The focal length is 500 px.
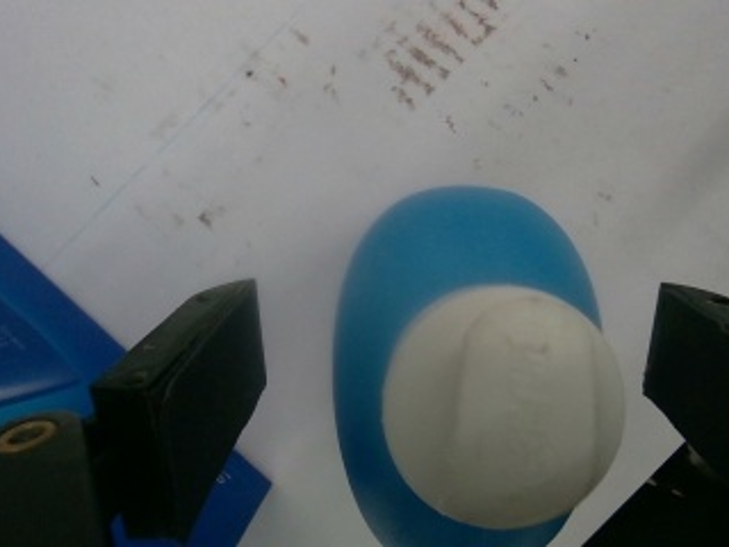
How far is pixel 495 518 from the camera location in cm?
6.0

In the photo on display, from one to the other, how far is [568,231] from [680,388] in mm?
171

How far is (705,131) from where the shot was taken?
0.786 ft

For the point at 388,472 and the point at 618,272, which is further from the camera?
the point at 618,272

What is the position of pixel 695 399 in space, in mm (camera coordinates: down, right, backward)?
(22, 58, -81)

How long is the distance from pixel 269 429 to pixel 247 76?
0.18 meters

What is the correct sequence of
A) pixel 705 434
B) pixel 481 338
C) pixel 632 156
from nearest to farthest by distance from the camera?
1. pixel 481 338
2. pixel 705 434
3. pixel 632 156

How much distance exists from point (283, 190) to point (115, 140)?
0.09m

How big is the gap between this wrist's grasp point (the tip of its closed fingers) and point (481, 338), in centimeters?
5.7

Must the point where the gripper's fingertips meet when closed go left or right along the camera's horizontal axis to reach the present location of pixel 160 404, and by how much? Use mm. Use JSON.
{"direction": "left", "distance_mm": 46}

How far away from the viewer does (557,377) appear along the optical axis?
0.175 feet

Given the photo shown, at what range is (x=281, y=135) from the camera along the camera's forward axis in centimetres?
25.2

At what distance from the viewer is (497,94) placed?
245mm

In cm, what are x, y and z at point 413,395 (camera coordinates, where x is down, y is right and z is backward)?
(1.5, 0.6, -6.1)

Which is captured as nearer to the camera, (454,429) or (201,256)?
(454,429)

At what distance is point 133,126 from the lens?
25.6cm

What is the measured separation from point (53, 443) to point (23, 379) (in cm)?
15.0

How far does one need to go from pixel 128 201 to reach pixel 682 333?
9.83 inches

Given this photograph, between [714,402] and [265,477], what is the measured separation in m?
0.23

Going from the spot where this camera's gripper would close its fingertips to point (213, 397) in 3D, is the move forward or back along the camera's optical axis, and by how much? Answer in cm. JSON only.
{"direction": "back", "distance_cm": 2.8}

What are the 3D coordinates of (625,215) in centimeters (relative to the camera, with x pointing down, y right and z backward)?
(-3.0, 13.4, -24.3)

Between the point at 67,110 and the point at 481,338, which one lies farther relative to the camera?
the point at 67,110

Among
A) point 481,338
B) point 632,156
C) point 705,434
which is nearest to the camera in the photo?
point 481,338

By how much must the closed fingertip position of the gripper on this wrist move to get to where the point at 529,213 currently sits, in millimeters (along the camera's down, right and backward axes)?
(-38, 64, -129)

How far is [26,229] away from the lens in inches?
10.24

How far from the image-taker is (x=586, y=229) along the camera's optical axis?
0.802ft

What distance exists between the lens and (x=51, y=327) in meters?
0.23
